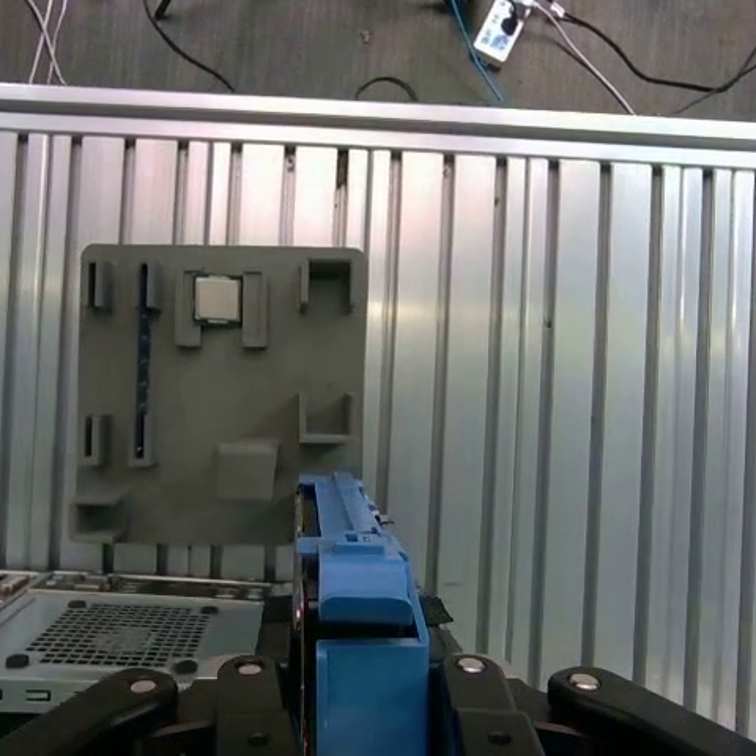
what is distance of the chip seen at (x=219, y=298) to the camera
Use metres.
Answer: In camera coordinates, the chip seen at (x=219, y=298) has a depth of 0.447 m.
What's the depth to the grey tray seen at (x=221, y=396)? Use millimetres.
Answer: Looking through the camera, the grey tray seen at (x=221, y=396) is about 454 mm away.
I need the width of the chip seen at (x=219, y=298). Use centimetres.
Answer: Edge to edge, the chip seen at (x=219, y=298) spans 3.2 cm.
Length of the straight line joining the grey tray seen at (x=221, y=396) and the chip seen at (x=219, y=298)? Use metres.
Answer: The distance from the grey tray seen at (x=221, y=396) to the chip seen at (x=219, y=298) is 0.070 m.
